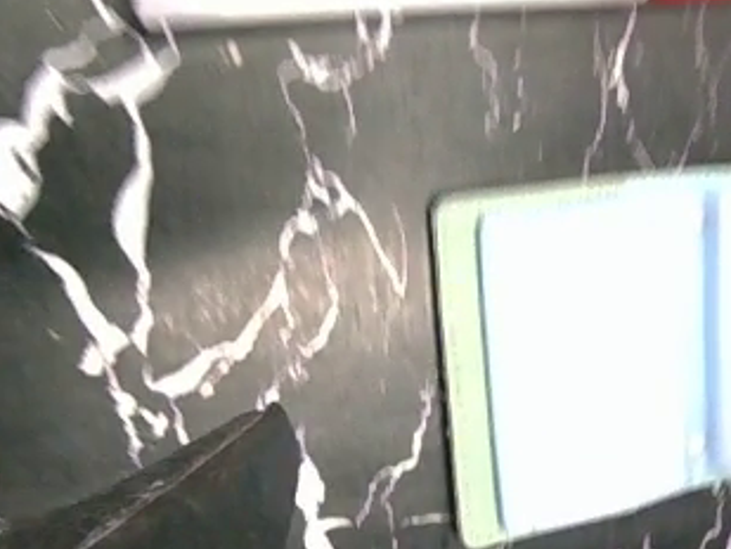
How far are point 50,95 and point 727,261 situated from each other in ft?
0.626

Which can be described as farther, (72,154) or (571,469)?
(571,469)

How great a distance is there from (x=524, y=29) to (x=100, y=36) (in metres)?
0.105

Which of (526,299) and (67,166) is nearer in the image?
(67,166)

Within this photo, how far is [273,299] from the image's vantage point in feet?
0.910

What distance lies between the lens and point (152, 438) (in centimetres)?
27.8

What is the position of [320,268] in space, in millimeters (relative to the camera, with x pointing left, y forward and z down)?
(10, 278, -1)

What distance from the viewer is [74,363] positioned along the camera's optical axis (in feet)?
0.885

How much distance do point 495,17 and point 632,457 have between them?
0.139m

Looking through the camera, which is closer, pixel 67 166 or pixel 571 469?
pixel 67 166

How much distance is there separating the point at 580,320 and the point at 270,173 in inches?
3.82

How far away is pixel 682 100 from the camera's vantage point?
0.292 m

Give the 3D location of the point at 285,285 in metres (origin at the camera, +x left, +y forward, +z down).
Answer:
(0.019, 0.278, 0.003)

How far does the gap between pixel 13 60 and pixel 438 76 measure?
0.328ft

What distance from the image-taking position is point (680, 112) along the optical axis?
0.960 ft

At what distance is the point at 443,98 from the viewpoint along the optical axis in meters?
0.276

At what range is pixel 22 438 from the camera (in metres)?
0.271

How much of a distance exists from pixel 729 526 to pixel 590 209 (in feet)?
0.416

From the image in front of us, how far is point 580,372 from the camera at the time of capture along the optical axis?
0.978 ft

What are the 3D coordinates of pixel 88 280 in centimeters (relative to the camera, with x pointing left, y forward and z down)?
(6.5, 26.7, 0.2)

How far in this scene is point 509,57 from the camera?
278 mm
